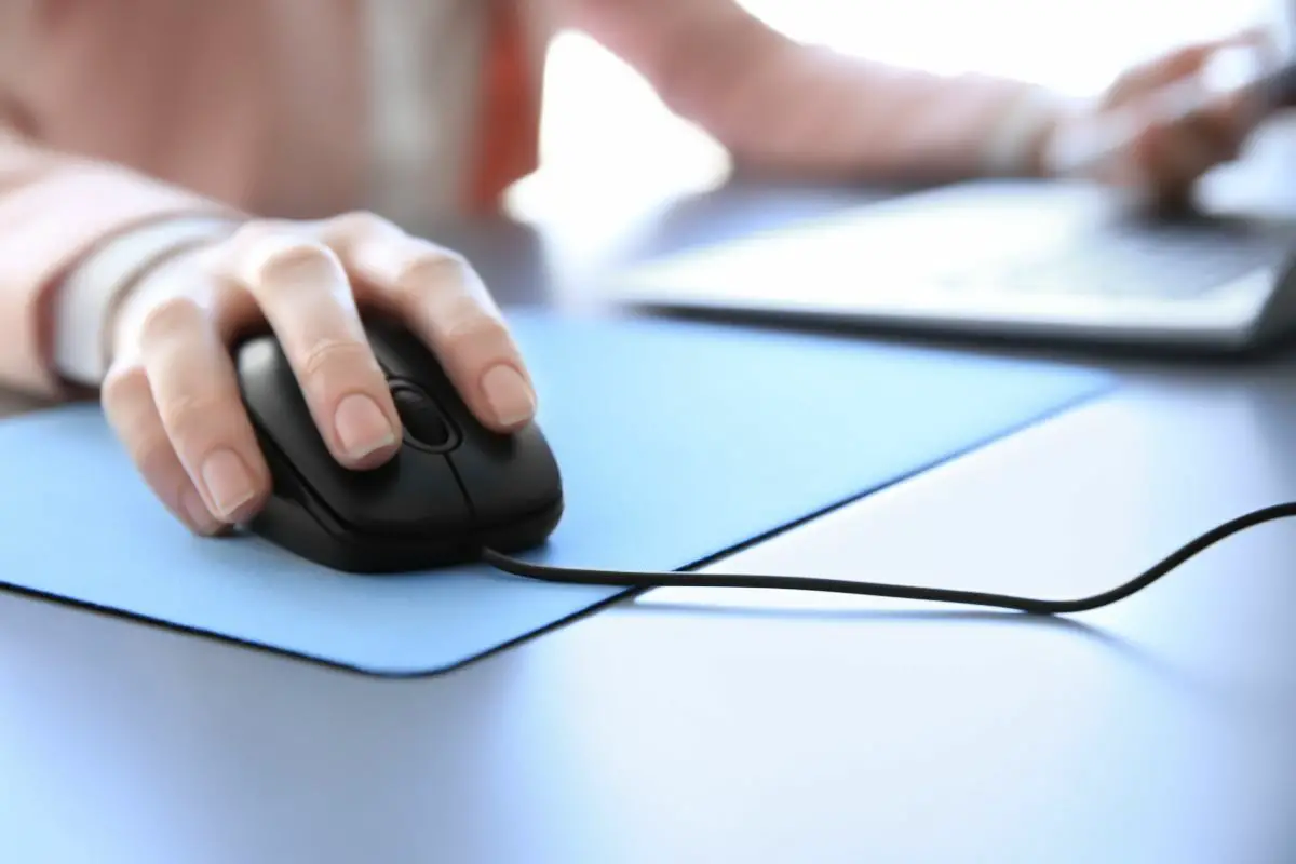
> Does the black computer mouse near column 408, row 489 fit in 0.13 m of space side to side?
Yes
> Find the distance between the black computer mouse near column 408, row 489 and the camera. Tell me briefly.
Roughly 0.474 m.
